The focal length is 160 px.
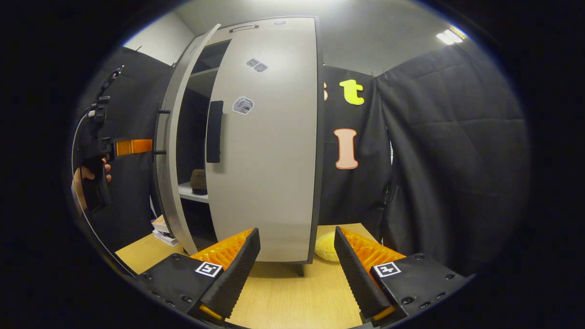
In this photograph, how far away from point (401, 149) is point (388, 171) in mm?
217

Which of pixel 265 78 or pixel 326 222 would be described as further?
pixel 326 222

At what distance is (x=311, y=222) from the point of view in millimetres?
353

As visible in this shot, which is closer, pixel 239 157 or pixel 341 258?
pixel 341 258

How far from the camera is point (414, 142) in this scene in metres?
0.66

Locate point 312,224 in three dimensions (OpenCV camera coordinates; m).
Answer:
(0.047, 0.168, 0.353)

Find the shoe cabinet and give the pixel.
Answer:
(258,27)

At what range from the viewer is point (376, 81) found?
3.135 ft

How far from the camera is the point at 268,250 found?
0.35m

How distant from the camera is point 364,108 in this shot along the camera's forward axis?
984 millimetres

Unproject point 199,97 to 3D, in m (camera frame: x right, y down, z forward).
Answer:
(-0.416, -0.339, 0.535)

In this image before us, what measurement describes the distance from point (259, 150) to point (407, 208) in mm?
895

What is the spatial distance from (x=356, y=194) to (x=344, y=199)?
96mm

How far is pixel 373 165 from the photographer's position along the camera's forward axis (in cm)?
96.5

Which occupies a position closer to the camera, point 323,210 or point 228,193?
point 228,193

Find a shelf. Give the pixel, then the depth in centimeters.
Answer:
[193,193], 41.0 centimeters

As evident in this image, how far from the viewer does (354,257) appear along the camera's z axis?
83mm

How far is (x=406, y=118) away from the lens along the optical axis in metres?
0.70

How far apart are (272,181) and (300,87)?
255 mm
